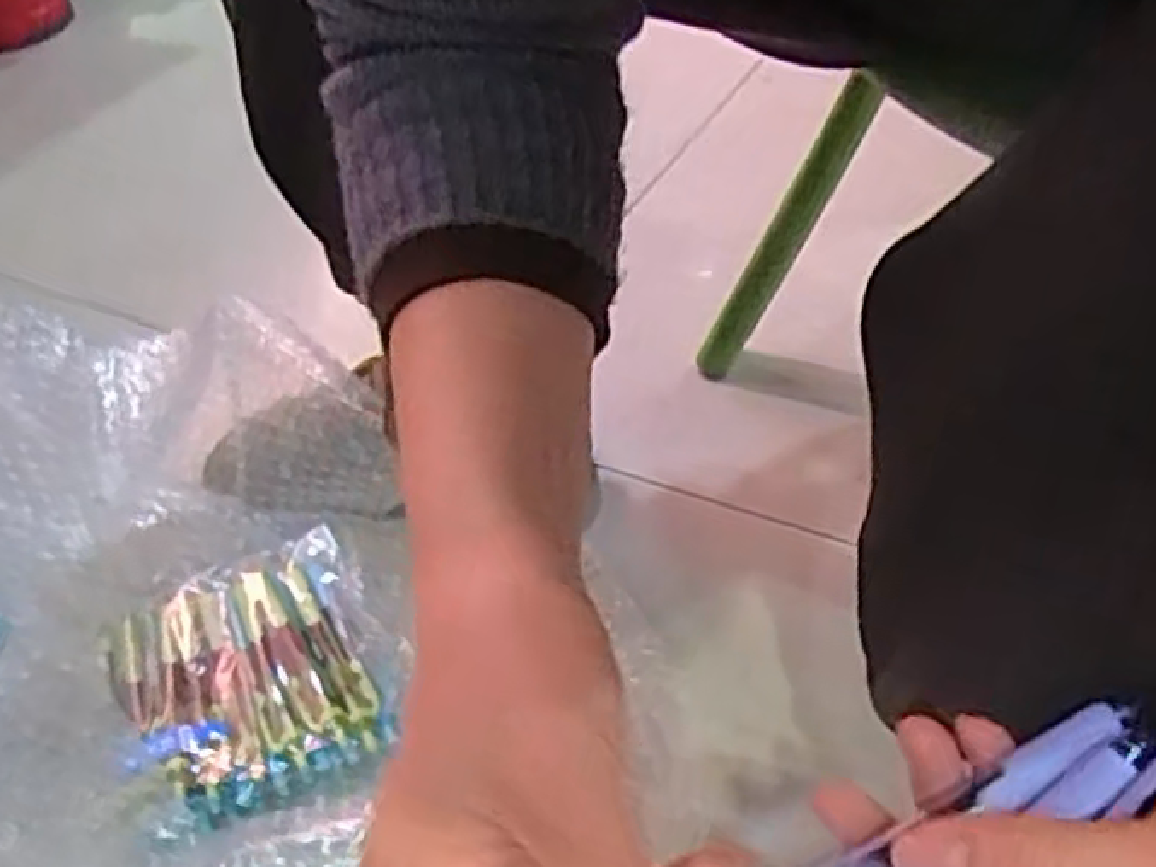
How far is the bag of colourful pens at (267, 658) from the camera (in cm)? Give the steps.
Opposite edges: (130, 728), (361, 645)
True span: about 12.5 cm
Apparent span = sqrt((361 - 130)^2 + (728 - 645)^2) = 245 px
Focal length: about 1120 px
Distance = focal length * true span / apparent span = 1120 * 12.5 / 245 = 57.1 cm
